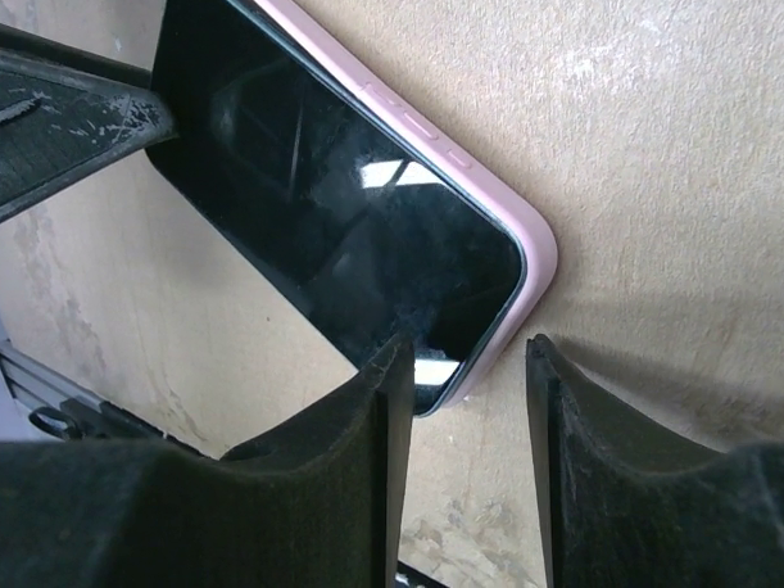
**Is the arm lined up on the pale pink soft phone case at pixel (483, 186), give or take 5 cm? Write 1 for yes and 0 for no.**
1

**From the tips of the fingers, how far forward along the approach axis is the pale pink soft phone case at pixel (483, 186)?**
2.3 cm

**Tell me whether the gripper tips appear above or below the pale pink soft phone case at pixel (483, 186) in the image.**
below

